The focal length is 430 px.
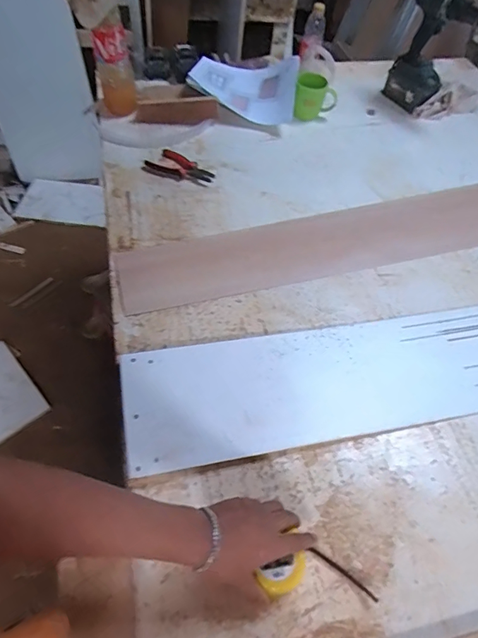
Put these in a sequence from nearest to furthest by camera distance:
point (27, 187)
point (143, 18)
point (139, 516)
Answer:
point (139, 516), point (143, 18), point (27, 187)

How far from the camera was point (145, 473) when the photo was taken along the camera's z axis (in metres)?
0.598

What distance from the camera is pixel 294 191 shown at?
965 millimetres

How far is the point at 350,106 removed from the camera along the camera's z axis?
121.1 centimetres

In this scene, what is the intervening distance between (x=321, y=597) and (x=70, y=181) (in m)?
2.078

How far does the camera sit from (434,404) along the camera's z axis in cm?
70.5

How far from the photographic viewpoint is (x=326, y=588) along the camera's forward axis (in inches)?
21.87

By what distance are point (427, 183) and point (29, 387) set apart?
1.414 metres

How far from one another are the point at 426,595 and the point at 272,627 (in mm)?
201

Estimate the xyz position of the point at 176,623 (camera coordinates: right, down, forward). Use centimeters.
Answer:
(-7.6, 36.6, 52.6)

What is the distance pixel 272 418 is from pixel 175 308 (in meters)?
0.268

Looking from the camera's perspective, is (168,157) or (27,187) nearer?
(168,157)

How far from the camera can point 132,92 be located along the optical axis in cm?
111.7

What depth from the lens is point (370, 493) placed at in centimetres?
62.2

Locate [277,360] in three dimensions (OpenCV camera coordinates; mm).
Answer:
(65, 69, 719)

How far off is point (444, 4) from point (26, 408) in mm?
1693

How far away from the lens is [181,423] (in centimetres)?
64.3

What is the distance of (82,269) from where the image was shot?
184.0 cm

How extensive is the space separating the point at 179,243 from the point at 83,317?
3.111 feet

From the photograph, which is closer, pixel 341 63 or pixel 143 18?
pixel 341 63

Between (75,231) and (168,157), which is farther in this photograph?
(75,231)

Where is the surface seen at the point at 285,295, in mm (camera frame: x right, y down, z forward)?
(87, -45, 807)

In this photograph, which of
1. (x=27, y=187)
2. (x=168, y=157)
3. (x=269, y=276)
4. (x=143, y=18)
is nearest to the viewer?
(x=269, y=276)
